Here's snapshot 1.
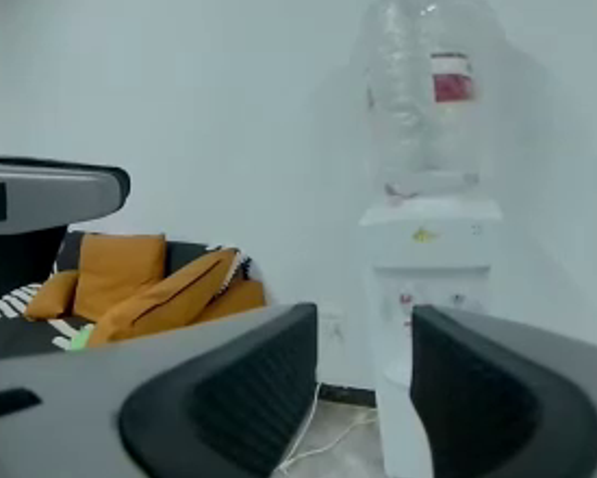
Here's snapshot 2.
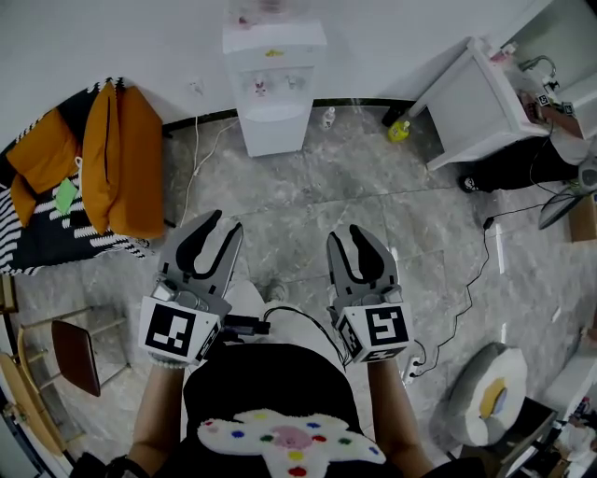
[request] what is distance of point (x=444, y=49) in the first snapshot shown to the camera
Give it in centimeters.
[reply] 53.6
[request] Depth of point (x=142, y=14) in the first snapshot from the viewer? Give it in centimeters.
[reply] 111.1
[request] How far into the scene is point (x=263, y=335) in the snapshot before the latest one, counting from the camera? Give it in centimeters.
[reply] 9.4
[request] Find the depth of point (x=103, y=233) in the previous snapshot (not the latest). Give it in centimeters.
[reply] 148.9
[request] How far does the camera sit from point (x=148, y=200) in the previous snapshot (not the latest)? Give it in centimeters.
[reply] 136.5
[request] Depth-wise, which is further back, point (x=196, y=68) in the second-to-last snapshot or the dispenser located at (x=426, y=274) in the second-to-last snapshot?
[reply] point (x=196, y=68) in the second-to-last snapshot
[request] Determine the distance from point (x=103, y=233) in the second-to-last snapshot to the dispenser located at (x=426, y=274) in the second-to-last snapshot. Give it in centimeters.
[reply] 143.5
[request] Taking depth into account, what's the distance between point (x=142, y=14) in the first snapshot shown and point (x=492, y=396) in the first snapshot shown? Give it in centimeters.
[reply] 156.5
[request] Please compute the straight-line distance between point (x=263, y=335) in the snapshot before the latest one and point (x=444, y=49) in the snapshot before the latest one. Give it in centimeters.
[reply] 66.5
